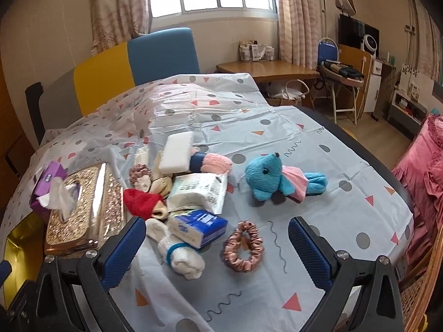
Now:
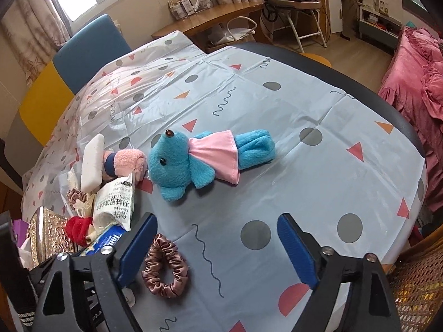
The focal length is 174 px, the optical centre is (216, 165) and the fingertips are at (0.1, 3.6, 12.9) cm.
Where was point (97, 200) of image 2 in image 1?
[179, 183]
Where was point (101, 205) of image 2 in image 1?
[190, 187]
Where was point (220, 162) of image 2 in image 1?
[298, 184]
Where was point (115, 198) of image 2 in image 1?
[209, 186]
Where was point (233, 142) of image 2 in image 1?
[304, 175]
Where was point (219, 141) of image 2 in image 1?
[297, 171]
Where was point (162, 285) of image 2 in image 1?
[239, 260]
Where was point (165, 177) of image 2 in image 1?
[263, 181]
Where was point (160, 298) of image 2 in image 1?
[230, 272]
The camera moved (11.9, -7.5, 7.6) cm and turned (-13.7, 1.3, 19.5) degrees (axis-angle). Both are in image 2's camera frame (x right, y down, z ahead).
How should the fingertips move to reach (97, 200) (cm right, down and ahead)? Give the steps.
Match in image 1: (179, 183)
Lens distortion: too large to triangulate
Depth ≈ 22.2 cm
Right of the camera ≈ -18.6 cm
Down from the camera ≈ 5.5 cm
Offset = (right, down, depth) - fingertips = (-18.6, 5.5, 22.2) - (0.1, 3.6, 12.9) = (-18.7, 1.9, 9.3) cm
Is that point where the fingertips would close? no
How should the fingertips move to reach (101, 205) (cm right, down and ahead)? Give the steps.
Match in image 1: (190, 187)
Lens distortion: too large to triangulate
Depth ≈ 20.6 cm
Right of the camera ≈ -16.5 cm
Down from the camera ≈ 5.7 cm
Offset = (right, down, depth) - fingertips = (-16.5, 5.7, 20.6) - (0.1, 3.6, 12.9) = (-16.6, 2.1, 7.7) cm
Is that point where the fingertips would close? no
